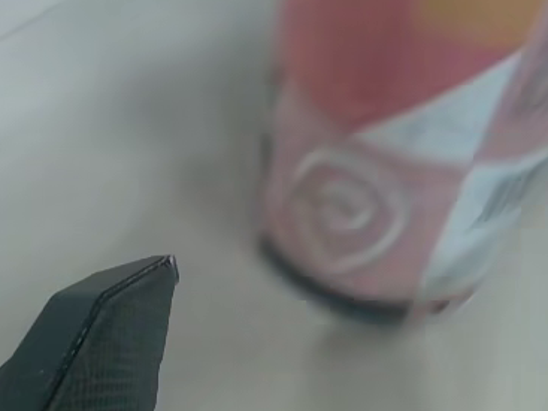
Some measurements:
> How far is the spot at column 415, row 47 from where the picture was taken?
Roughly 0.097 m
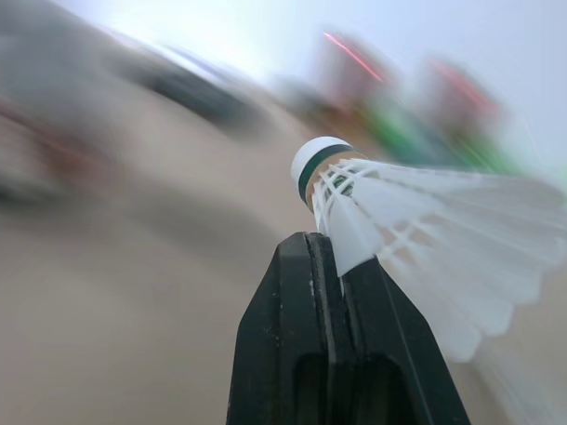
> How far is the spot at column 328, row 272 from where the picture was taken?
Roughly 0.071 m
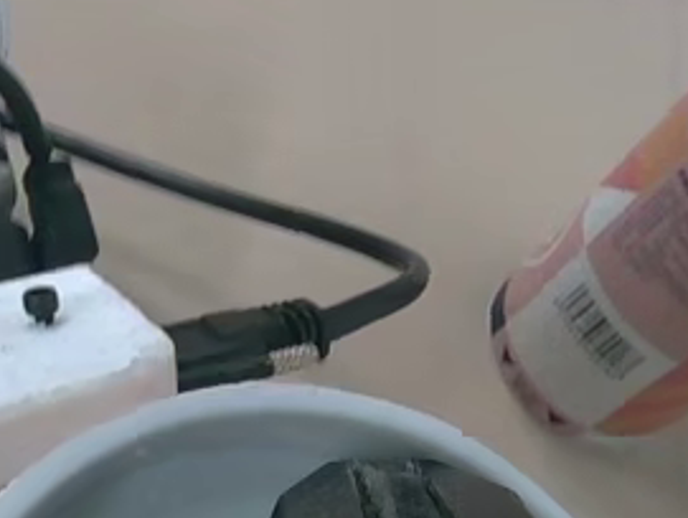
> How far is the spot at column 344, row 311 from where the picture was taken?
Roughly 0.194 m
